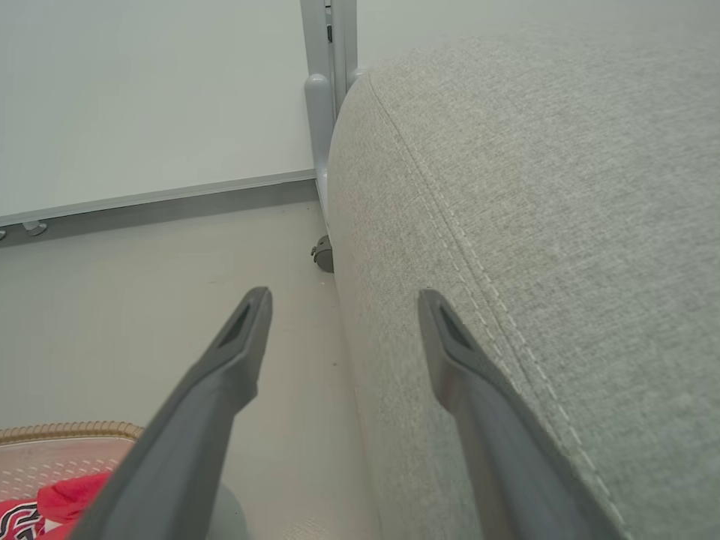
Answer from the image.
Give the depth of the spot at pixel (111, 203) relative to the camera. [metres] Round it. Approx. 0.63 metres
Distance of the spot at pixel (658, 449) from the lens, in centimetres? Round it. Approx. 9 centimetres
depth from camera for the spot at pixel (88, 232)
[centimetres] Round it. Approx. 68 centimetres
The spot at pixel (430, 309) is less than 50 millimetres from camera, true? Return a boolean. False
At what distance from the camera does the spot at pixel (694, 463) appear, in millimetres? Approx. 91 millimetres
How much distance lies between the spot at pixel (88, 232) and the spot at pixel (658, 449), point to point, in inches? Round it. Approx. 34 inches
